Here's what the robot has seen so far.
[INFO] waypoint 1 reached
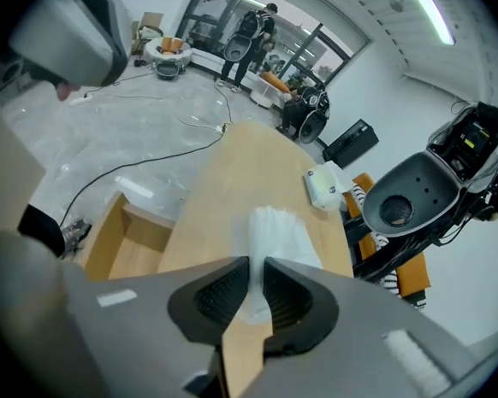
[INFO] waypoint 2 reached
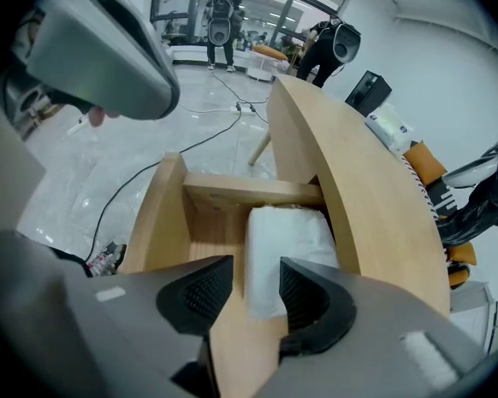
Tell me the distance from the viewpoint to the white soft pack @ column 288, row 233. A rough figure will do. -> roughly 114 millimetres
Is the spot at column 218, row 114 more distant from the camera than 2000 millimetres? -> no
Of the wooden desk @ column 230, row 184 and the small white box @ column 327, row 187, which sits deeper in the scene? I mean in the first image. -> the small white box
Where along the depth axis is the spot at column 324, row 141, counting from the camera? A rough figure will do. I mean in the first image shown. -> roughly 2666 millimetres
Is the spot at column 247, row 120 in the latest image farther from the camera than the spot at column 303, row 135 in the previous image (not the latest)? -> no
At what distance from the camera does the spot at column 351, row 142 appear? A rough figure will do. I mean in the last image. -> roughly 134 millimetres
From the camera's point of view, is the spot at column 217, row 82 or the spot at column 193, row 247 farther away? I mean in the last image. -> the spot at column 217, row 82
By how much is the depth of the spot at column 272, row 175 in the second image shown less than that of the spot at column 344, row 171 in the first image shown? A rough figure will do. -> 1469 millimetres
